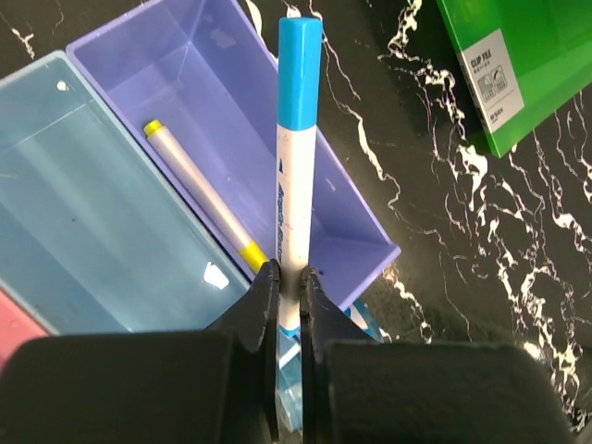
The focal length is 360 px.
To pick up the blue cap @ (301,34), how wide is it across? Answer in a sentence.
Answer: The breadth of the blue cap @ (301,34) is about 12 millimeters.
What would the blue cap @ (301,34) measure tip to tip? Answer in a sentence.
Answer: Based on the photo, the length of the blue cap @ (301,34) is estimated at 30 millimeters.
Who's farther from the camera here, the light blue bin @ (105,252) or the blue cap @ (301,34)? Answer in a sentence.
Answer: Of the light blue bin @ (105,252) and the blue cap @ (301,34), the more remote from the camera is the light blue bin.
